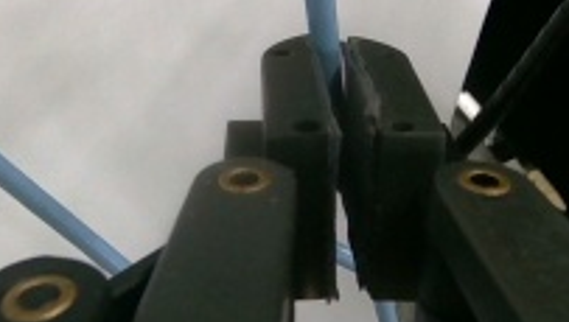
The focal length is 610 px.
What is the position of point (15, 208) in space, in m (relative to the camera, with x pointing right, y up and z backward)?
(-0.062, -0.011, -0.141)

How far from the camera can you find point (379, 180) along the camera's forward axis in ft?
0.287

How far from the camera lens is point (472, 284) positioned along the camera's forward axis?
0.068m

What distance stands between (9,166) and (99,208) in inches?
0.94

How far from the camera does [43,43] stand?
0.162m

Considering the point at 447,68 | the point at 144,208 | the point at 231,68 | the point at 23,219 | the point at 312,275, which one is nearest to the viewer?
the point at 312,275

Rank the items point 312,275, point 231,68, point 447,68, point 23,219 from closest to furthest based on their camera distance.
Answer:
point 312,275 < point 23,219 < point 231,68 < point 447,68

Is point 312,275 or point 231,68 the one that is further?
point 231,68

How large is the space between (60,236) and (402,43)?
19.4 cm

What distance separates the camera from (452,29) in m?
0.330

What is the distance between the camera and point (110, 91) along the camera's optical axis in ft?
0.559

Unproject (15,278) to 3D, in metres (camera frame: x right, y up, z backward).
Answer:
(-0.029, -0.013, -0.066)

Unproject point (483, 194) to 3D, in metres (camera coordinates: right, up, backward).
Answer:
(0.026, -0.004, -0.078)

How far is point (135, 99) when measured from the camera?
0.575 feet

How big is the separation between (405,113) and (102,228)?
0.092 metres

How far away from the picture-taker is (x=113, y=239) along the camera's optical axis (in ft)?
0.507

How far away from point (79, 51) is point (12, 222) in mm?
53

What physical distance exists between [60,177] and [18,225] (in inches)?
0.64

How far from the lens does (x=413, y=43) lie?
29.5 cm

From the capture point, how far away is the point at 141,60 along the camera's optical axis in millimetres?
182

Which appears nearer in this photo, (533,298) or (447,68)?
(533,298)

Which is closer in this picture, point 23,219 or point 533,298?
point 533,298
